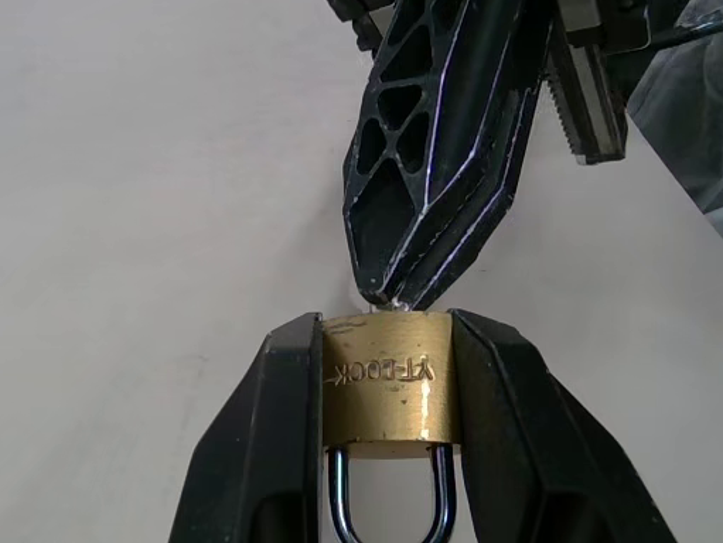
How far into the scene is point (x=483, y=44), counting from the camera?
Approx. 96 mm
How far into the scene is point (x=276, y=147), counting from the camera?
Approx. 259 mm
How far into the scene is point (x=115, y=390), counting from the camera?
Approx. 182 mm
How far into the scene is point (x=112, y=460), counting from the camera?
Approx. 166 mm
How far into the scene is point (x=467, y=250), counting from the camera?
Approx. 98 mm
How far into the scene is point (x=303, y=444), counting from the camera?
Approx. 63 mm
